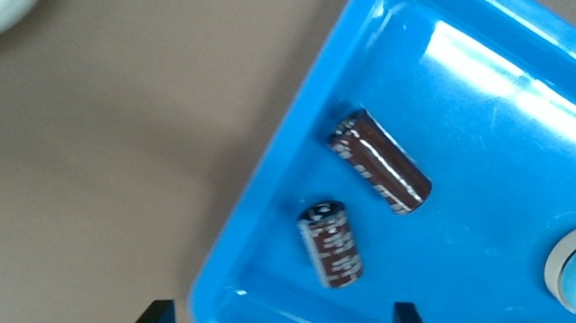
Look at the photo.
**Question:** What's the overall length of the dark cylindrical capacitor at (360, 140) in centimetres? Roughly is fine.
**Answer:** 6cm

